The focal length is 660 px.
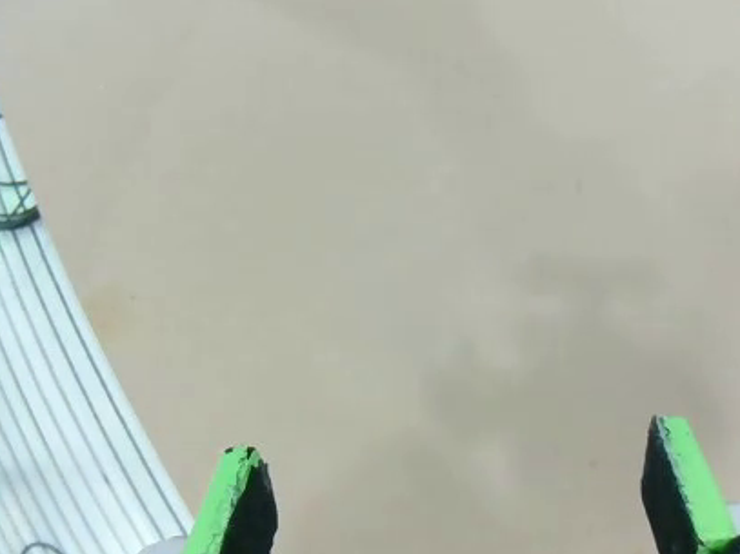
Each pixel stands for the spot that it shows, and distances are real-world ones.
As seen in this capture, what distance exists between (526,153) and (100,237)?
1.188 ft

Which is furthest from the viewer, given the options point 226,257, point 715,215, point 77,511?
point 77,511

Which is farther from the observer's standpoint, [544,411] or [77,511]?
[77,511]

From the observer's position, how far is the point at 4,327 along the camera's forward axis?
2.406 ft

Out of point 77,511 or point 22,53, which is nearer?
point 22,53

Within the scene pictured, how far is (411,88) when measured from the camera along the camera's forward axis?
1.607ft

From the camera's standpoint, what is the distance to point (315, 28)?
0.512 metres

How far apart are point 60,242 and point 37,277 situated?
8.15 inches

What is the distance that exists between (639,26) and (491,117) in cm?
14.0

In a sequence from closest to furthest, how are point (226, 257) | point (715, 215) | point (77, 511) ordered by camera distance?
point (715, 215), point (226, 257), point (77, 511)

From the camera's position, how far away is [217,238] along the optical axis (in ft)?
1.696

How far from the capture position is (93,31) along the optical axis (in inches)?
22.24

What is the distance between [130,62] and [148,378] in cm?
28.2

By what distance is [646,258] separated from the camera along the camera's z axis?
44.2 centimetres

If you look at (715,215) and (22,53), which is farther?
(22,53)

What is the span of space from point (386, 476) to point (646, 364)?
20.7 cm

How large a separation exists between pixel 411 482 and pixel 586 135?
28.6 cm

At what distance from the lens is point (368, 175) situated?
49.2cm

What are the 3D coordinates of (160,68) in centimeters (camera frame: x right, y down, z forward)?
(-18.4, -18.4, 54.2)

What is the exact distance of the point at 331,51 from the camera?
50.7 centimetres

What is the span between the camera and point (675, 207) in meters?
0.440

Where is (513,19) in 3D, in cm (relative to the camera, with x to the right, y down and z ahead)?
(11.0, -20.1, 47.7)

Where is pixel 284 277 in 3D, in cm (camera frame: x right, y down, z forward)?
(-6.5, 0.0, 50.2)
